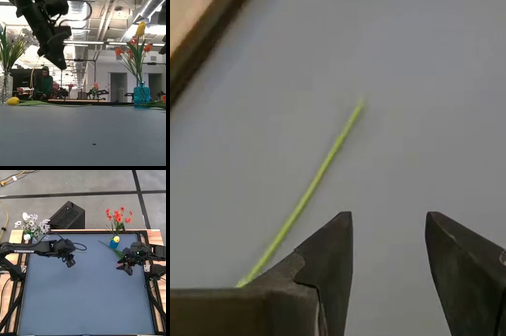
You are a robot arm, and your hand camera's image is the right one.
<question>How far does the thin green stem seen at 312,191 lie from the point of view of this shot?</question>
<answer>About 0.250 meters</answer>
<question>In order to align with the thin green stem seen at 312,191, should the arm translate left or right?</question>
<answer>Left</answer>
